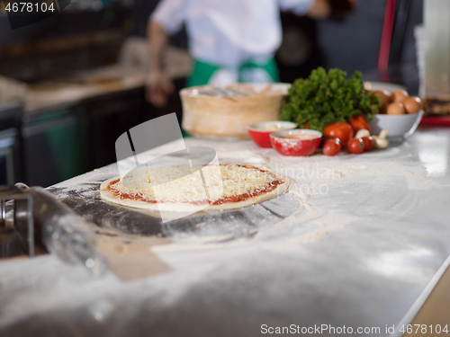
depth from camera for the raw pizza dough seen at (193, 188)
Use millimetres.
1226 millimetres

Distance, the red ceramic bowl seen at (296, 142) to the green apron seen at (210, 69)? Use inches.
51.7 inches

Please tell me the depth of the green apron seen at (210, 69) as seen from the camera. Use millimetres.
2711 millimetres

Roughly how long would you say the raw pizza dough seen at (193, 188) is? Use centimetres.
35.6 centimetres

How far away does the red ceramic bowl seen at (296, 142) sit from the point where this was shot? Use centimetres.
146.2 centimetres

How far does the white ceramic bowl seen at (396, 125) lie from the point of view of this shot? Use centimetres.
157.9 centimetres

